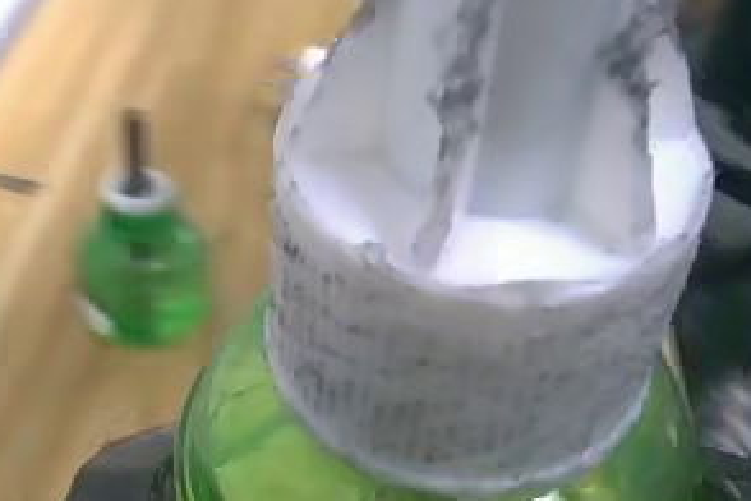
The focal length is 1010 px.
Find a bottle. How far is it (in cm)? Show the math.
Pixel: (144, 290)
Edges: (89, 234), (193, 224)
Span in the image = sqrt((193 - 89)^2 + (234 - 224)^2) = 104 px
True span: about 3.3 cm
Depth = focal length * true span / span in the image = 1010 * 3.3 / 104 = 32.0 cm
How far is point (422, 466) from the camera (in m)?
0.06
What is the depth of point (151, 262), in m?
0.32
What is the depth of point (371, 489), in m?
0.07
